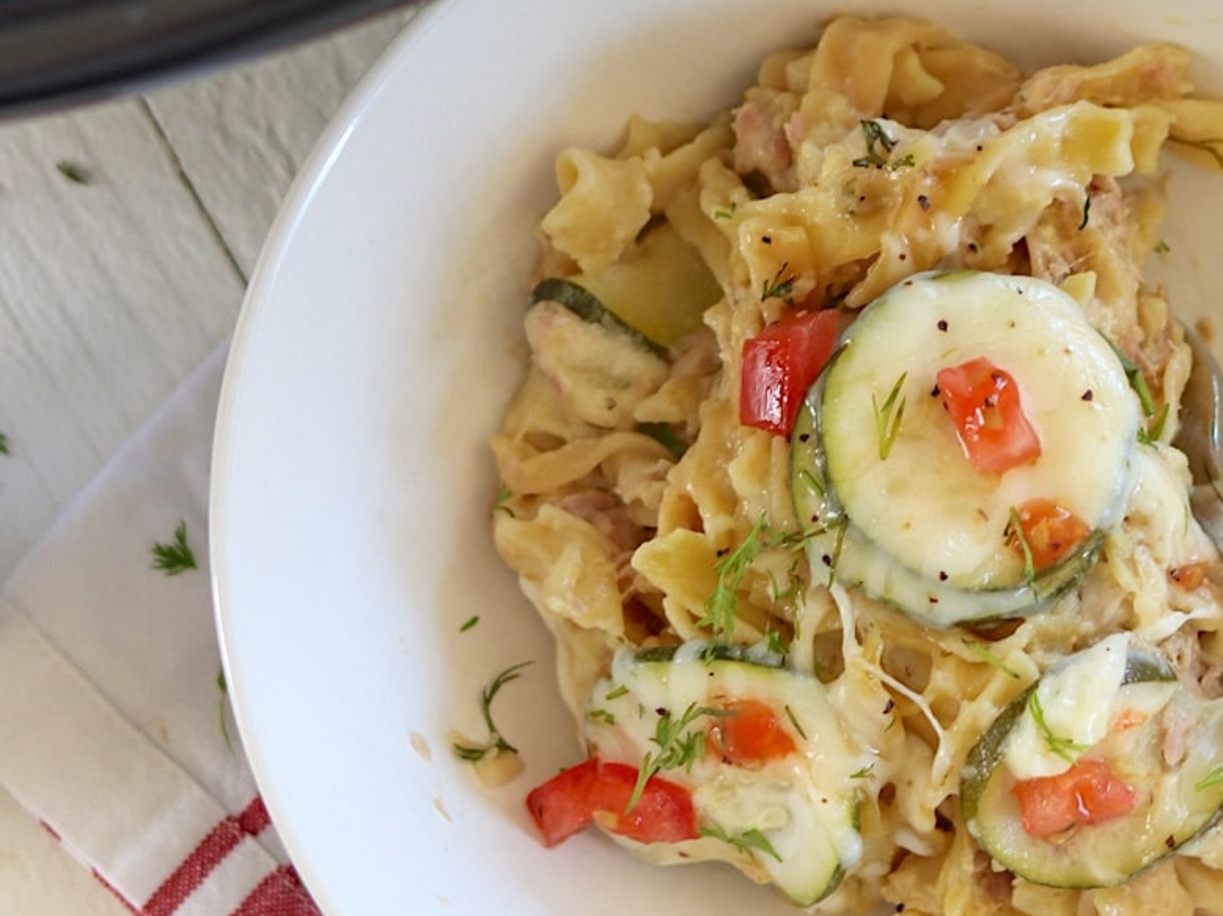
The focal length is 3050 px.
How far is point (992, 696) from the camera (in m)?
0.42
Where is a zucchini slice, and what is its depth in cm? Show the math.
Position in the image: (928, 467)
Endpoints: (879, 599), (1054, 286)
Apparent span = √((1054 − 879)² + (599 − 286)²) = 359 px
True span ≈ 4.9 cm
Distance from the camera = focal length × true span / apparent span = 3050 × 4.9 / 359 = 41.6 cm
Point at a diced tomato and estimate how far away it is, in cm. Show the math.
Position in the image: (612, 805)
Endpoints: (525, 798), (692, 811)
Apparent span = √((692 − 525)² + (811 − 798)²) = 168 px
True span ≈ 2.4 cm
Distance from the camera = focal length × true span / apparent span = 3050 × 2.4 / 168 = 43.6 cm
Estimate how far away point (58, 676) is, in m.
0.46
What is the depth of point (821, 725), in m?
0.42
